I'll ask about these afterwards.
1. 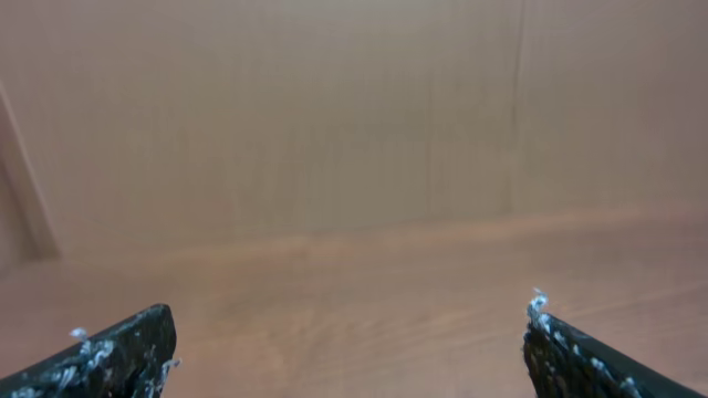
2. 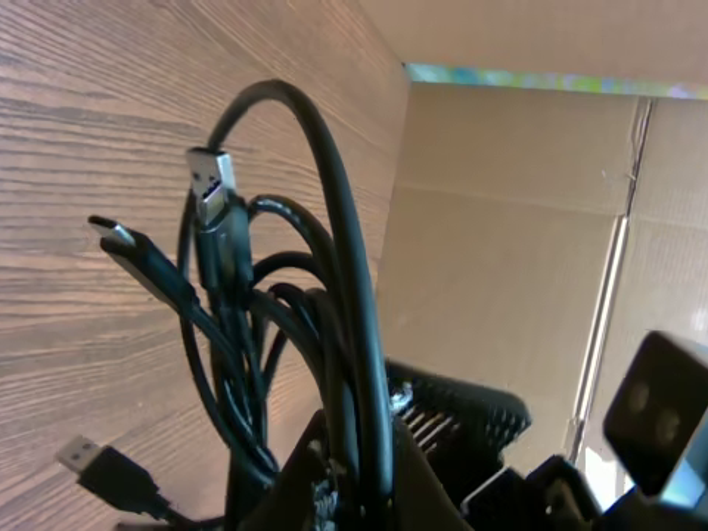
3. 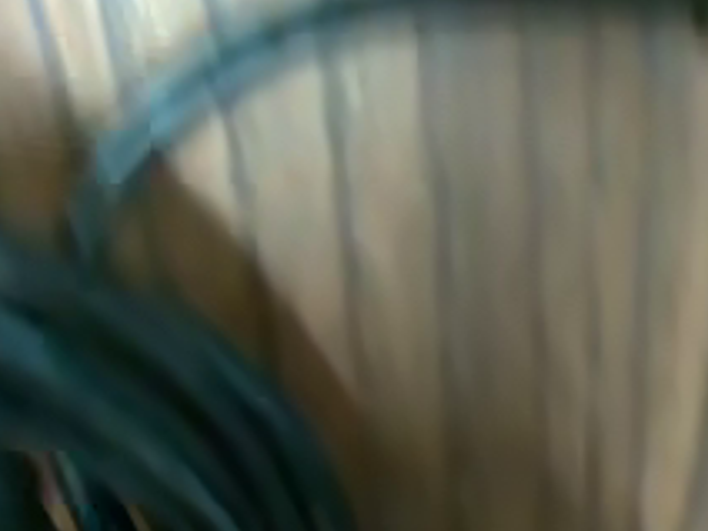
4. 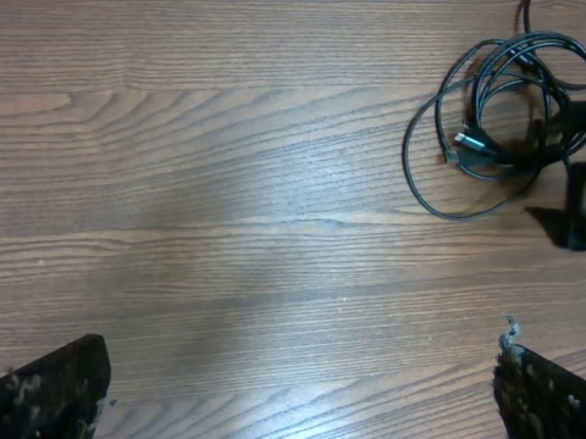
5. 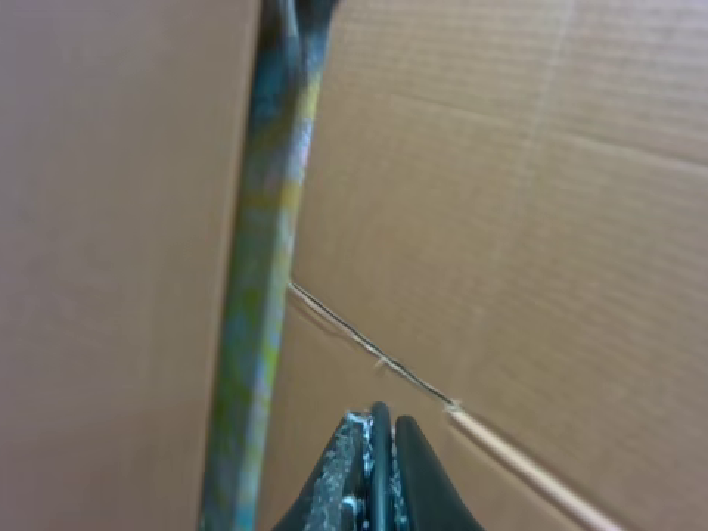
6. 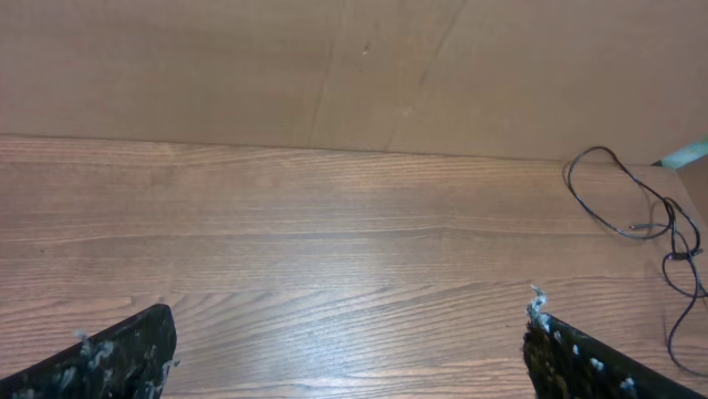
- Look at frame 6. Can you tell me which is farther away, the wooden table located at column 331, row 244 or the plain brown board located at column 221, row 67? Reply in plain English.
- Between the wooden table located at column 331, row 244 and the plain brown board located at column 221, row 67, the one lying at greater depth is the wooden table.
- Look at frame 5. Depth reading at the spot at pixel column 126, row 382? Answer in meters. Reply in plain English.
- Relative to the camera, the spot at pixel column 126, row 382 sits at a depth of 0.421 m.
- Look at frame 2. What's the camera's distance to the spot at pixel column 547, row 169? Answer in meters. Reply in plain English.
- The depth at the spot at pixel column 547, row 169 is 0.890 m.
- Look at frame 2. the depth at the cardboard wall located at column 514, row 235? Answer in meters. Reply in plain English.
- The camera is separated from the cardboard wall located at column 514, row 235 by 0.914 m.
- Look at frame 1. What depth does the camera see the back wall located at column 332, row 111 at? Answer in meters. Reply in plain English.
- Along the camera's viewing axis, the back wall located at column 332, row 111 is 0.587 m out.
